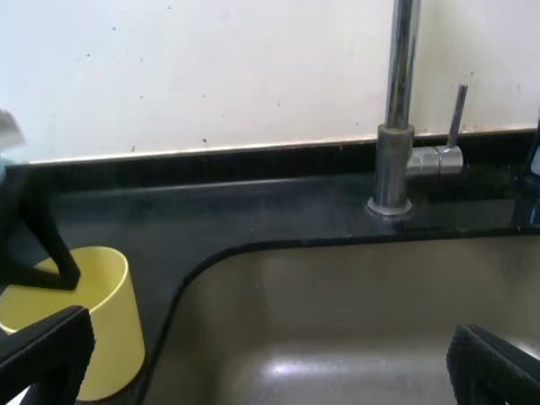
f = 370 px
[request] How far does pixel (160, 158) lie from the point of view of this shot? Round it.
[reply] 49 cm
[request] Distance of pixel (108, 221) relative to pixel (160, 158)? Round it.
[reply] 10 cm
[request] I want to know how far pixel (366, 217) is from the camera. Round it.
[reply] 41 cm
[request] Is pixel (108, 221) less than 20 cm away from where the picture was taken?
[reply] no
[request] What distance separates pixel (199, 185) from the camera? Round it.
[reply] 50 cm
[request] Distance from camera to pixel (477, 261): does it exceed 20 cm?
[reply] yes
